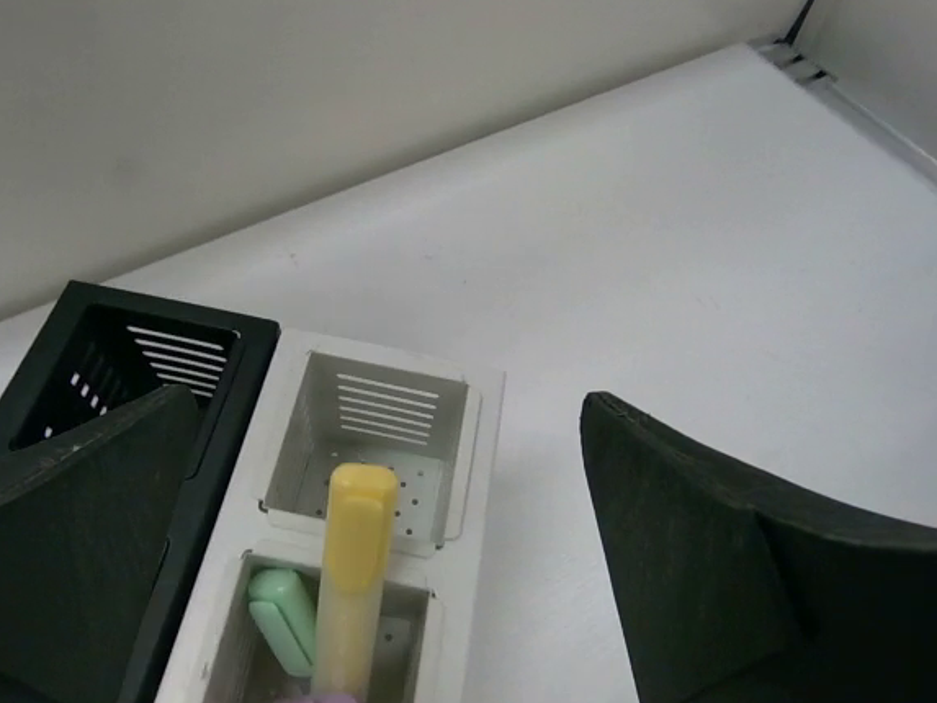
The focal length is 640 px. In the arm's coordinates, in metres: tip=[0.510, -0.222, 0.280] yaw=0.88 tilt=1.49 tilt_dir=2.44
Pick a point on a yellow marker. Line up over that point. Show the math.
Yellow marker: pixel (365, 491)
Spot straight below the gripper: (375, 513)
Error right in the picture ≈ -0.004 m
Error up in the picture ≈ 0.007 m
Picture right, in the arm's axes = (cos(yaw), sin(yaw)) = (cos(0.88), sin(0.88)) = (0.637, 0.771)
Picture up, in the arm's axes = (-sin(yaw), cos(yaw)) = (-0.771, 0.637)
Move = error right × picture right + error up × picture up = -0.004 × (0.637, 0.771) + 0.007 × (-0.771, 0.637) = (-0.008, 0.001) m
Target = tip + move = (0.510, -0.222) + (-0.008, 0.001) = (0.502, -0.221) m
Distance to move = √((-0.008)² + 0.001²) = 0.008 m
Lined up before moving (within 0.02 m)? 0.008 < 0.02, so yes
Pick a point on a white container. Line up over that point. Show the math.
White container: pixel (339, 401)
Spot straight below the gripper: (375, 513)
Error right in the picture ≈ -0.020 m
Error up in the picture ≈ 0.085 m
Picture right, in the arm's axes = (cos(yaw), sin(yaw)) = (cos(0.88), sin(0.88)) = (0.637, 0.771)
Picture up, in the arm's axes = (-sin(yaw), cos(yaw)) = (-0.771, 0.637)
Move = error right × picture right + error up × picture up = -0.020 × (0.637, 0.771) + 0.085 × (-0.771, 0.637) = (-0.078, 0.039) m
Target = tip + move = (0.510, -0.222) + (-0.078, 0.039) = (0.432, -0.183) m
Distance to move = √((-0.078)² + 0.039²) = 0.087 m
Lined up before moving (within 0.02 m)? 0.087 ≥ 0.02, so no
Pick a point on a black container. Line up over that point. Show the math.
Black container: pixel (110, 344)
Spot straight below the gripper: (375, 513)
Error right in the picture ≈ -0.137 m
Error up in the picture ≈ 0.107 m
Picture right, in the arm's axes = (cos(yaw), sin(yaw)) = (cos(0.88), sin(0.88)) = (0.637, 0.771)
Picture up, in the arm's axes = (-sin(yaw), cos(yaw)) = (-0.771, 0.637)
Move = error right × picture right + error up × picture up = -0.137 × (0.637, 0.771) + 0.107 × (-0.771, 0.637) = (-0.170, -0.037) m
Target = tip + move = (0.510, -0.222) + (-0.170, -0.037) = (0.340, -0.259) m
Distance to move = √((-0.170)² + (-0.037)²) = 0.174 m
Lined up before moving (within 0.02 m)? 0.174 ≥ 0.02, so no
